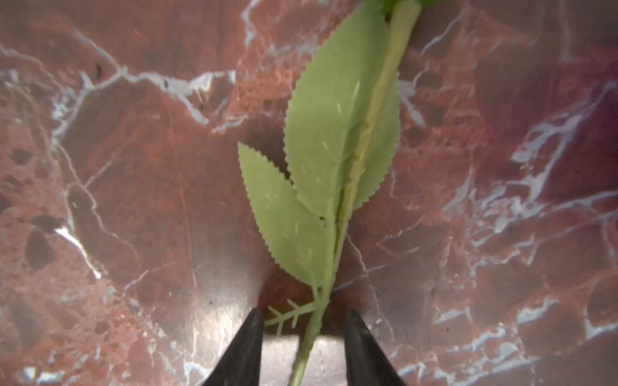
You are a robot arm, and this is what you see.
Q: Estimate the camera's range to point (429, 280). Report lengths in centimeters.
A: Around 9.5 centimeters
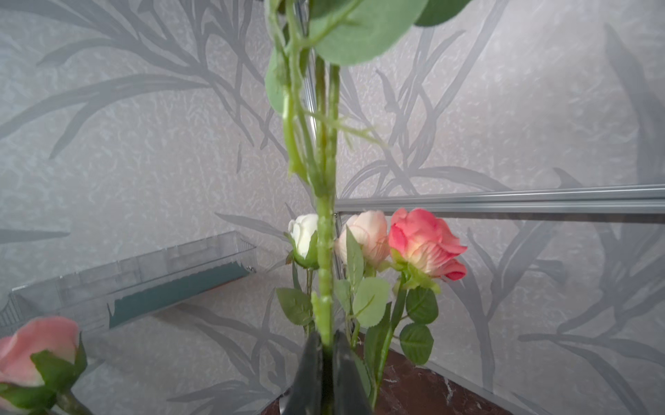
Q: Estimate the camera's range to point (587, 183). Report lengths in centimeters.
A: Around 33.9 centimeters
